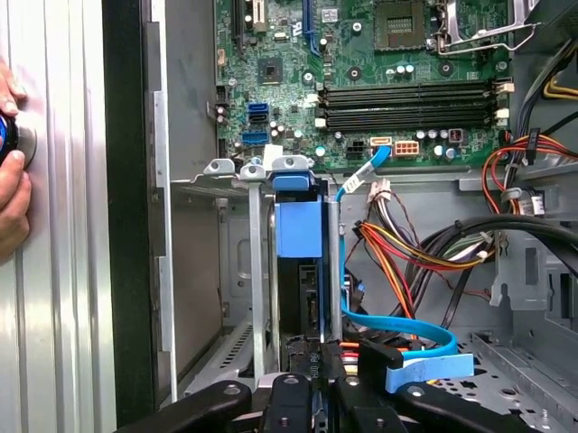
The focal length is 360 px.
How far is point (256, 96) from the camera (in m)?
0.31
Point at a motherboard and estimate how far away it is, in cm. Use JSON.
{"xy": [330, 80], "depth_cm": 30.5}
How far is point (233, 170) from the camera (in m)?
0.17
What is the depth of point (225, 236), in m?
0.33
